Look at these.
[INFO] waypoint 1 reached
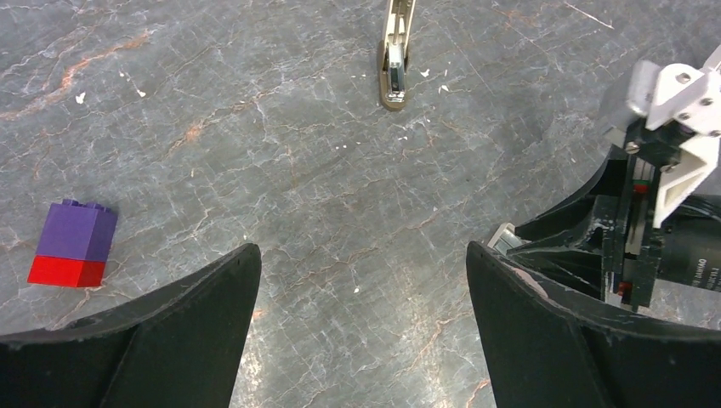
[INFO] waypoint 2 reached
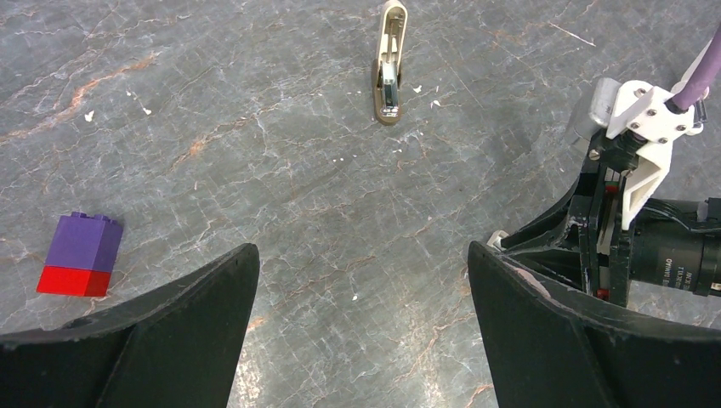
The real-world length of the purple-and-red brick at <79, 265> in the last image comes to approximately 5.9 cm.
